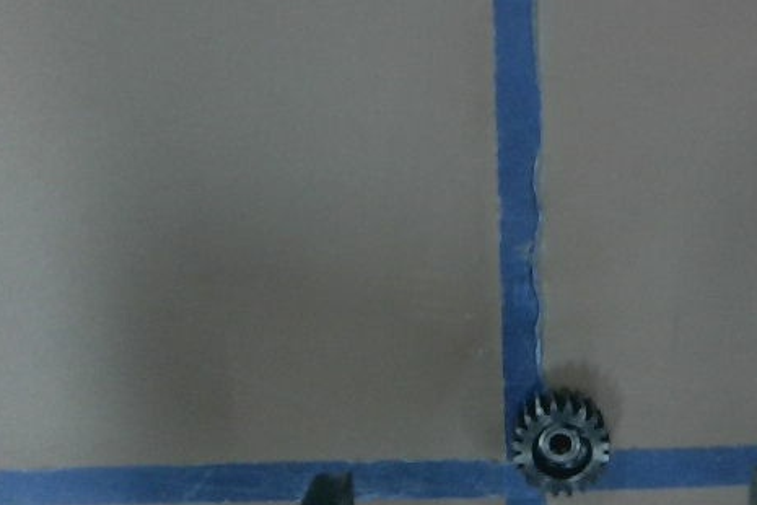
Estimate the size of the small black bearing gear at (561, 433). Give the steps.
True span ≈ 2.4 cm
Opposite edges: (561, 390), (561, 492)
Span in pixels = 492 - 390 = 102 px
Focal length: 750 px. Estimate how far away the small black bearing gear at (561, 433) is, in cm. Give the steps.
Distance = focal length × true span / span in pixels = 750 × 2.4 / 102 = 17.6 cm
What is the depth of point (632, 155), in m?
0.167
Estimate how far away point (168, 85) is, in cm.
16.6
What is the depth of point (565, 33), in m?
0.163
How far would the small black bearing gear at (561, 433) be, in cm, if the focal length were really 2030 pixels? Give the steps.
Distance = focal length × true span / span in pixels = 2030 × 2.4 / 102 = 47.8 cm
